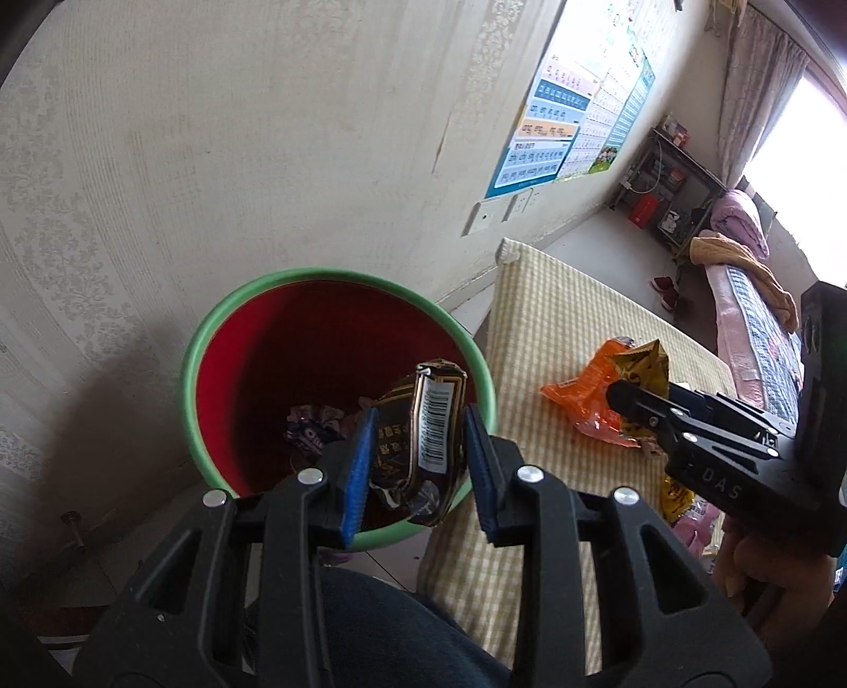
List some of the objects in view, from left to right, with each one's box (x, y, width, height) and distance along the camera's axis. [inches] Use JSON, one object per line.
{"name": "red green bucket", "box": [182, 268, 314, 282], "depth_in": 12.9}
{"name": "purple candy wrapper", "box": [286, 404, 60, 55], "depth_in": 15.1}
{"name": "wall socket", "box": [462, 196, 50, 40], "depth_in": 26.9}
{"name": "wall socket", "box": [503, 187, 31, 35], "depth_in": 30.6}
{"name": "orange plastic wrapper", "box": [540, 338, 98, 109], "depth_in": 10.9}
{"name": "calendar poster", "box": [588, 60, 67, 114], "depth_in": 35.8}
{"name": "red shoe", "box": [650, 276, 24, 17], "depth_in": 55.6}
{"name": "red shoe", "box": [661, 286, 19, 26], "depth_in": 53.1}

